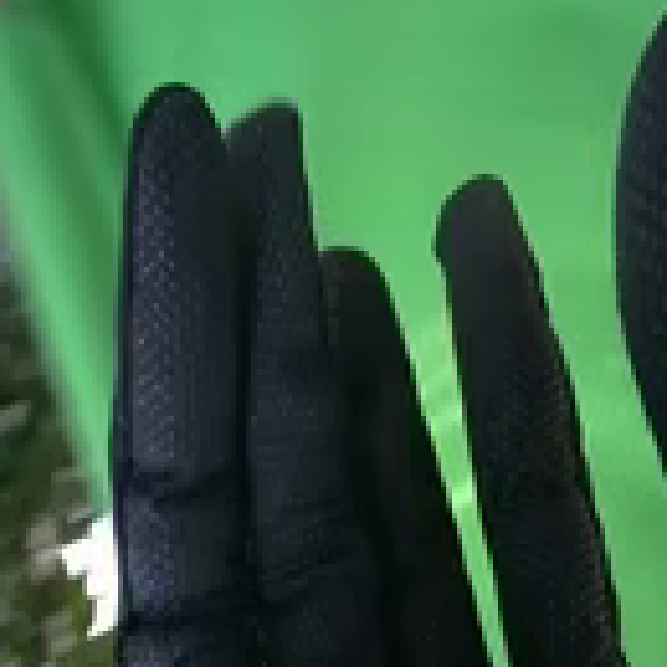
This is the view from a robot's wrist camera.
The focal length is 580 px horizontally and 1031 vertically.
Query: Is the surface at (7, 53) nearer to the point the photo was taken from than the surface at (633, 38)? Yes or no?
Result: No
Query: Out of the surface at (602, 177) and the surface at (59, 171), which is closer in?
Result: surface at (602, 177)
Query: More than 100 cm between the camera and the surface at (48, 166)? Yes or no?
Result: Yes
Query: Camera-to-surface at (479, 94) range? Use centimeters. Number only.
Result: 113.1
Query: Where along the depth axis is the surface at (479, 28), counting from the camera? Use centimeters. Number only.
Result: 112.4
